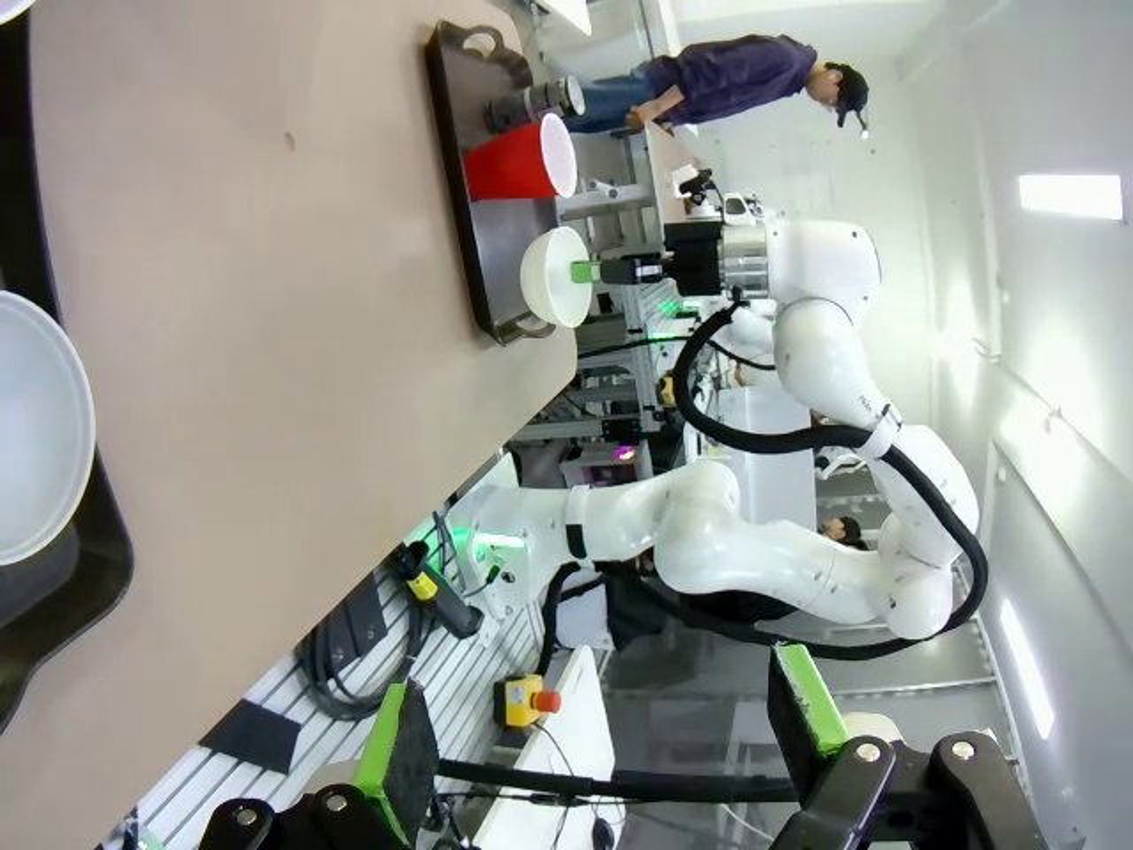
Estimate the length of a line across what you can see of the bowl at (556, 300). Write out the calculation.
True span ≈ 11.2 cm
Edges: (556, 229), (556, 324)
Span in pixels = 324 − 229 = 95 px
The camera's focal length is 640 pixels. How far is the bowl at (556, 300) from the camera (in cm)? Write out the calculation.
Distance = focal length × true span / span in pixels = 640 × 11.2 / 95 = 75.5 cm
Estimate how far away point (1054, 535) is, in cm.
258.8
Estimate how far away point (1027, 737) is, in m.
2.44
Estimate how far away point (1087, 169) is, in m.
2.08
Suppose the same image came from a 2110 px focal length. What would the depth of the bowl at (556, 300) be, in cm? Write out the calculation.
Distance = focal length × true span / span in pixels = 2110 × 11.2 / 95 = 248.8 cm
